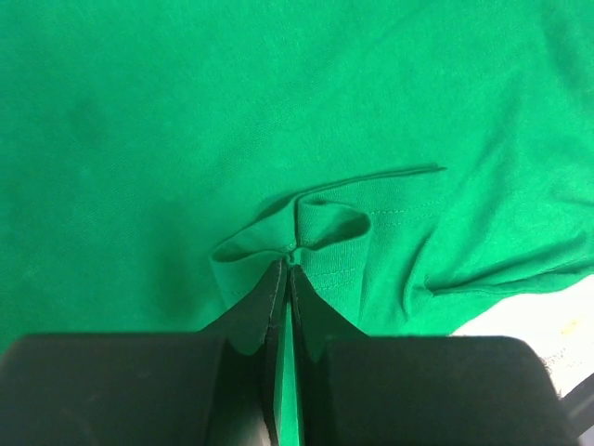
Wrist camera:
Out of the surface at x=404, y=322 and the surface at x=201, y=166, the one further from the camera is the surface at x=404, y=322.
Out of the surface at x=24, y=190 and the surface at x=456, y=17, the one further from the camera is the surface at x=456, y=17.
From the surface at x=518, y=45 to the surface at x=201, y=166 it is 14.7 centimeters.
distance from the surface at x=24, y=190 to the surface at x=456, y=17 is roughly 17.1 centimeters
The surface at x=409, y=234 appears at a camera distance of 17.7 centimeters.
Measured from the camera, the surface at x=518, y=45 is 15.9 centimeters away.
The camera depth at the surface at x=484, y=142 is 17.4 centimeters.
